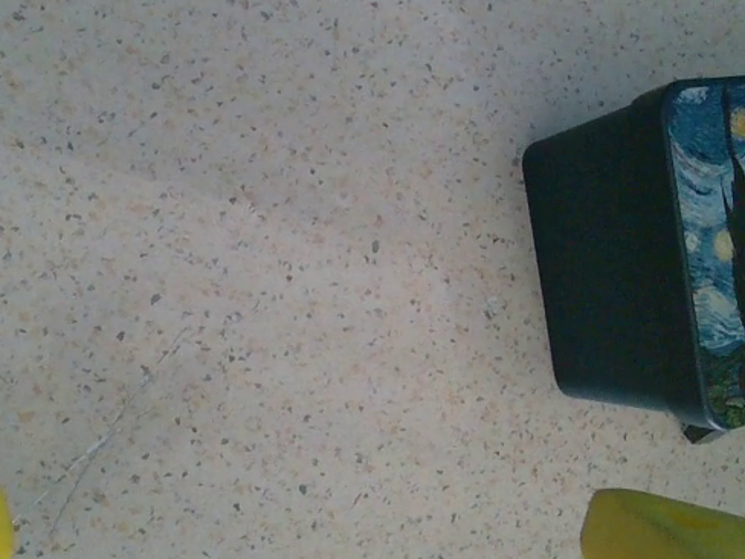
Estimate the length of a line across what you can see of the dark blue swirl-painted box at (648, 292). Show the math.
Real size ≈ 11.8 cm
Opposite edges: (648, 93), (648, 407)
Apparent size = 407 − 93 = 314 px
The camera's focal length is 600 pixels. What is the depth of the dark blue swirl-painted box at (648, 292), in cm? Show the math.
Distance = focal length × real size / apparent size = 600 × 11.8 / 314 = 22.5 cm
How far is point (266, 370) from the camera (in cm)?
23.8
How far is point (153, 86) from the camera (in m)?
0.228
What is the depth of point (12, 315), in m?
0.211
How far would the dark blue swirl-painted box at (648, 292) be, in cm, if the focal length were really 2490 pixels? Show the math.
Distance = focal length × real size / apparent size = 2490 × 11.8 / 314 = 93.6 cm
